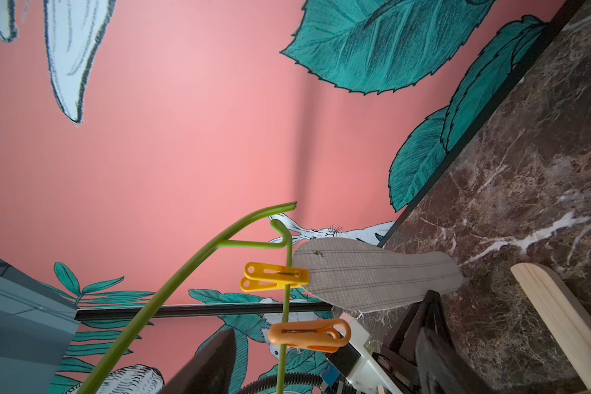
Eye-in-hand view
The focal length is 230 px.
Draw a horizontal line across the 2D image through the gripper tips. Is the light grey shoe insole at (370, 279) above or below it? above
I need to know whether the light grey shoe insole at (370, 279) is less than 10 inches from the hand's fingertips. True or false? true
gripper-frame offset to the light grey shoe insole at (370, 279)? right by 1.9 inches / down by 3.0 inches / forward by 4.7 inches
